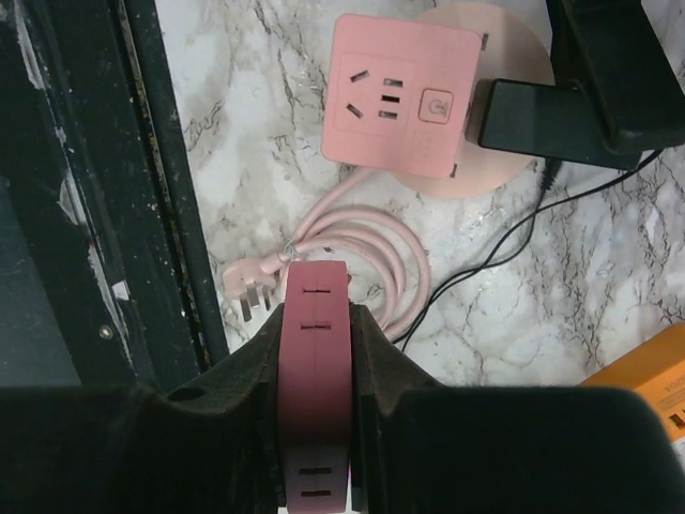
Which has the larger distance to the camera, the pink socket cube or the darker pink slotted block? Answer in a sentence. Looking at the pink socket cube and the darker pink slotted block, the one further back is the pink socket cube.
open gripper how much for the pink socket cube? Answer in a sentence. To grasp the pink socket cube, the gripper must open about 0.058 metres.
